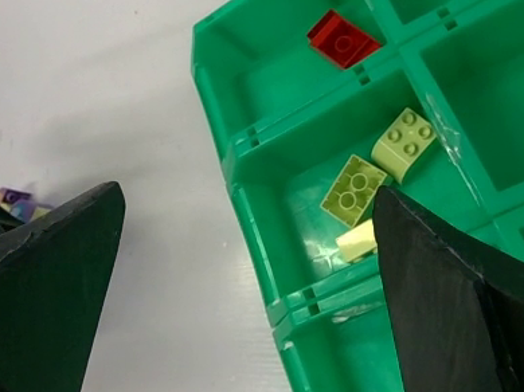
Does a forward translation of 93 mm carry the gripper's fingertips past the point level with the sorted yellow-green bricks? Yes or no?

No

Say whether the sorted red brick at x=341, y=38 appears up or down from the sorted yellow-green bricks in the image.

up

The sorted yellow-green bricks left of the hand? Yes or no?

No

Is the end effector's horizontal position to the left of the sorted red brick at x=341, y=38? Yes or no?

Yes

